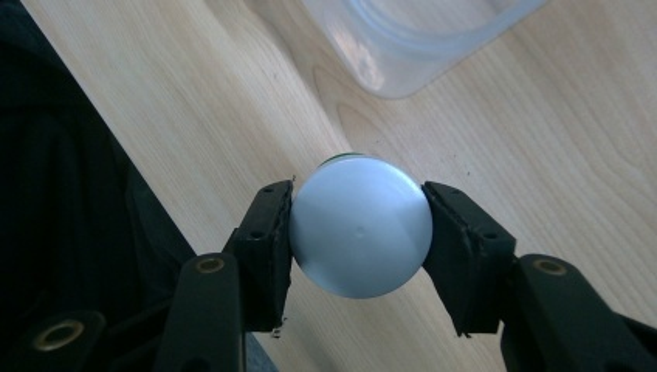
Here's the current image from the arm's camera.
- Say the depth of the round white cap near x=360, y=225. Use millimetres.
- 86 millimetres
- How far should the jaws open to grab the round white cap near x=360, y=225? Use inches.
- 1.5 inches
